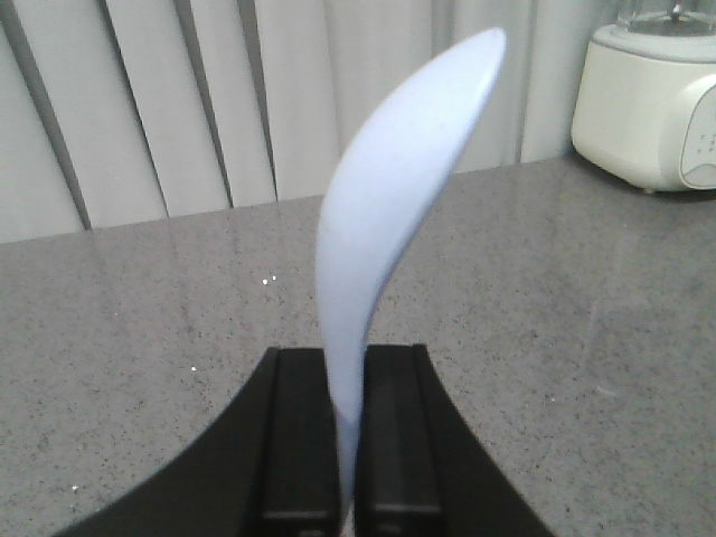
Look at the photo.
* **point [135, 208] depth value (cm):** 70.2
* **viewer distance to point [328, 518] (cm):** 7.3
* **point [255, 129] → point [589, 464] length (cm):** 50.6
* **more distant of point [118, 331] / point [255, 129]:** point [255, 129]
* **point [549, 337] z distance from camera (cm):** 48.9
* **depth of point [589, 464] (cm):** 38.0
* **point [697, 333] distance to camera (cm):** 48.2
